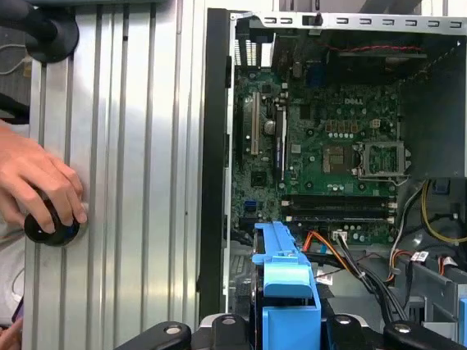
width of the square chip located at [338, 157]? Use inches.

1.8 in

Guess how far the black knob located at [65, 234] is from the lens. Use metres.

0.437 m

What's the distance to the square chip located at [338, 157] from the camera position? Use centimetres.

45.9 cm

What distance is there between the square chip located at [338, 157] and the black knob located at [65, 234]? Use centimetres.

38.9 cm

